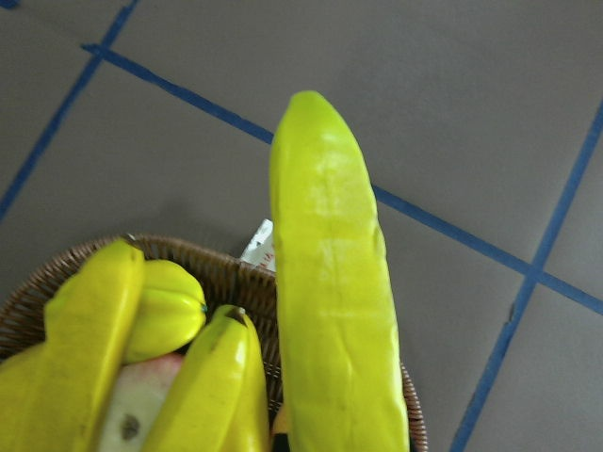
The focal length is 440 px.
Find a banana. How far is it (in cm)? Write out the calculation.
Pixel: (337, 325)
Endpoints: (277, 280), (386, 268)
Apparent size = sqrt((386 - 277)**2 + (280 - 268)**2) = 110 px
Actual size ~ 3.6 cm
Depth = focal length * actual size / apparent size = 440 * 3.6 / 110 = 14.4 cm
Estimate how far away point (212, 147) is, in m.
0.362
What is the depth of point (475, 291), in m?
0.346
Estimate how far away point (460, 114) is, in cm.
36.6
